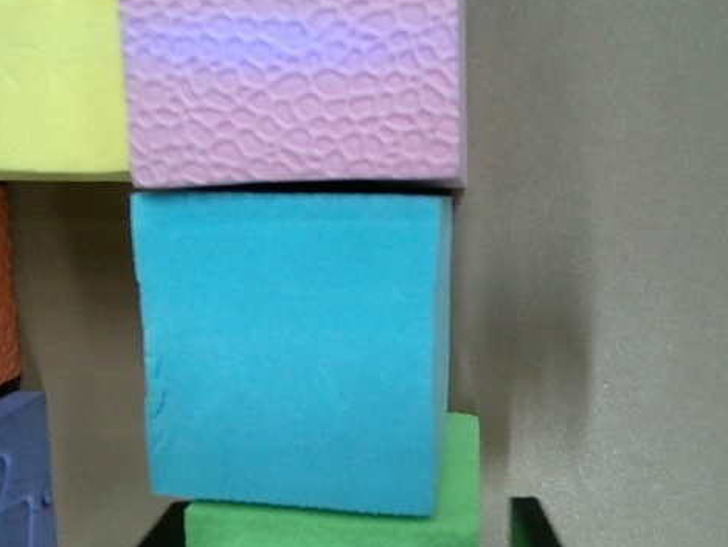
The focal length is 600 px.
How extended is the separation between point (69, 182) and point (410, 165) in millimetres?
124

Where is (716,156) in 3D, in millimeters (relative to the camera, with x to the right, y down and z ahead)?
(91, -30, 151)

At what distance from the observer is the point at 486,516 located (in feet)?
0.569

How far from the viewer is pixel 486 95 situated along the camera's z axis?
15.9cm

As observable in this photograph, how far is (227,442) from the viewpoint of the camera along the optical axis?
0.118m

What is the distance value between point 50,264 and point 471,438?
0.135m

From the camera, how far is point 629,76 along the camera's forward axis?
0.153 metres

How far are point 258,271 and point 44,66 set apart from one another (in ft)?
0.174

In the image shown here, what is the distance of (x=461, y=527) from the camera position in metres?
0.114

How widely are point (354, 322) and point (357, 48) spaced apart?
0.155ft

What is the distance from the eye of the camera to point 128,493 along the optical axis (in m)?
0.192

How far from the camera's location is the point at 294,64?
0.337 ft

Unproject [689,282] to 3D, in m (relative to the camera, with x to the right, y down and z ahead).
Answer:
(0.088, 0.002, 0.156)

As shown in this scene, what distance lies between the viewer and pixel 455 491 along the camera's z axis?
0.127 metres

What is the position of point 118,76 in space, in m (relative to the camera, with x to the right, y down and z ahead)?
(-0.044, -0.035, 0.110)

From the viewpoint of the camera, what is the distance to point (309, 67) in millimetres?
102

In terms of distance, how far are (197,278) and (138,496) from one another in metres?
0.112

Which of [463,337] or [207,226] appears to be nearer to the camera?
[207,226]

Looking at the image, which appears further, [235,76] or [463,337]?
[463,337]

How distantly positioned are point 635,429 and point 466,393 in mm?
48

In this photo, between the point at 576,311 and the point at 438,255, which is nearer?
the point at 438,255
